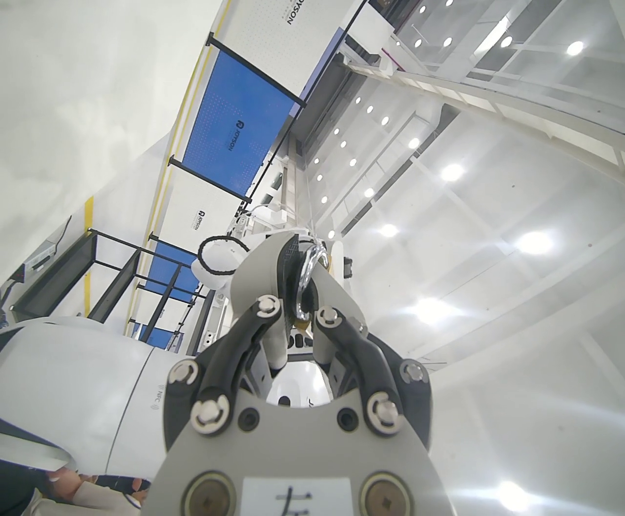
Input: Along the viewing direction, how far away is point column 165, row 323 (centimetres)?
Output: Approx. 689.5 cm
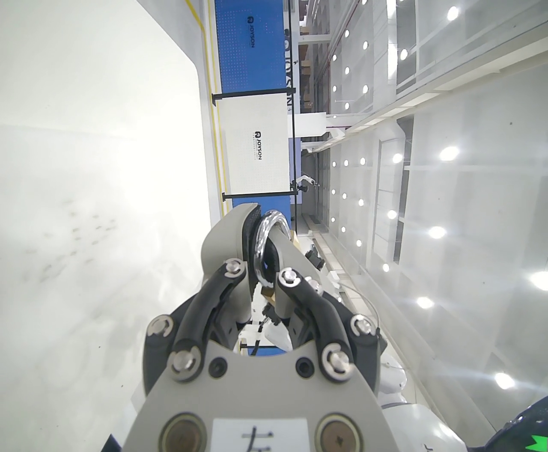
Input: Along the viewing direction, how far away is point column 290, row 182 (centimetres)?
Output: Approx. 312.7 cm
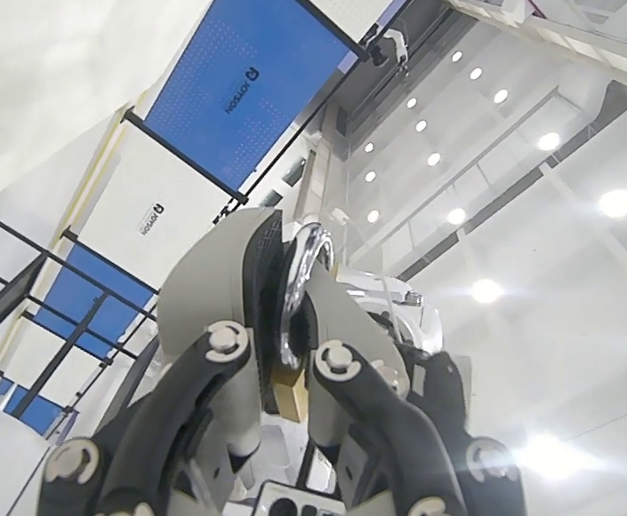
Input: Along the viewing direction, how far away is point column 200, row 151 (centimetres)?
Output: Approx. 350.8 cm
